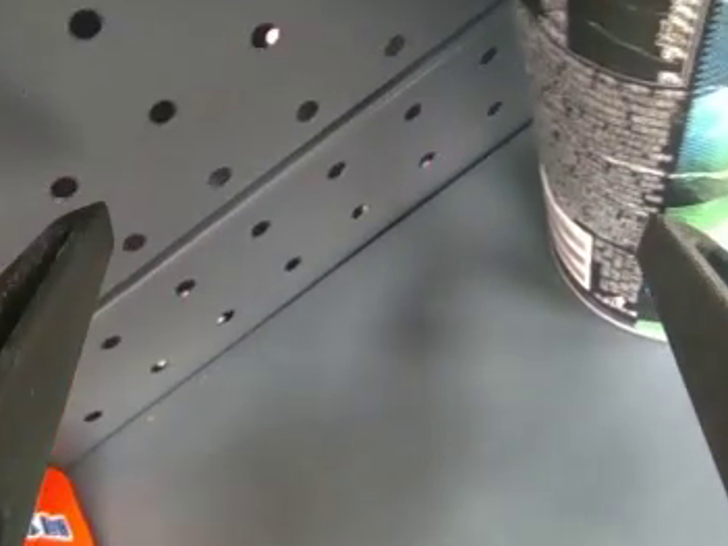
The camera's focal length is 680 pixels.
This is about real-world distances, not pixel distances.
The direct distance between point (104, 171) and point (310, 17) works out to 53 mm.
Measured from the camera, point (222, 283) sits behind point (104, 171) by 50 mm.
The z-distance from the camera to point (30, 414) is 90 mm.
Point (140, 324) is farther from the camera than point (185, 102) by 45 mm.
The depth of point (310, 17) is 139 mm.
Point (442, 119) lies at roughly 191 mm from the camera.
